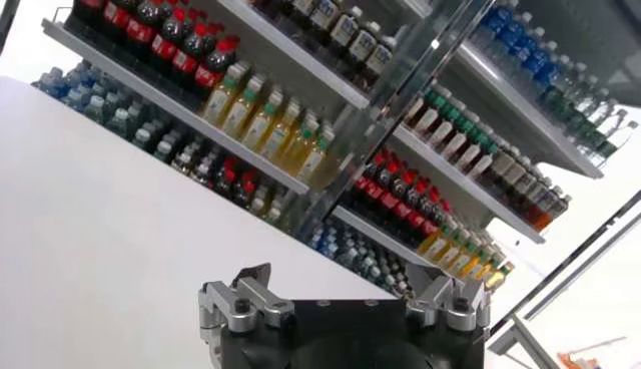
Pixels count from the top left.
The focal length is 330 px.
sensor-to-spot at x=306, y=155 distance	115.5 cm
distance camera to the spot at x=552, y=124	123.5 cm
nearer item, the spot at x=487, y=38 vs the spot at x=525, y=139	The spot at x=487, y=38
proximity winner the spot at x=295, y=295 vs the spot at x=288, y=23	The spot at x=295, y=295
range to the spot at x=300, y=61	100.7 cm
